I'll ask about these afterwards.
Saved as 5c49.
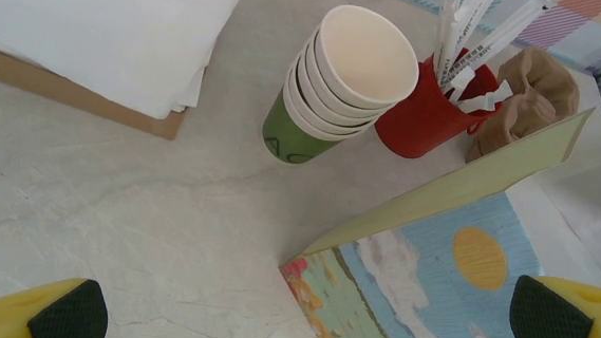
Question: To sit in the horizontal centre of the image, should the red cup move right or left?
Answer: left

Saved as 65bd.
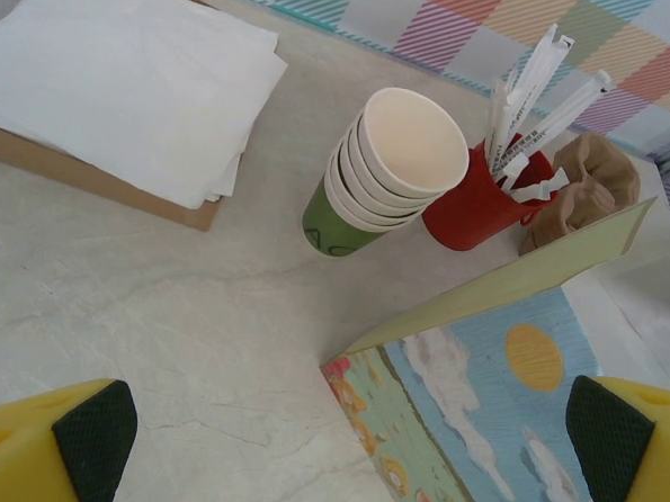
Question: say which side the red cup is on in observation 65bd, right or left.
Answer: right

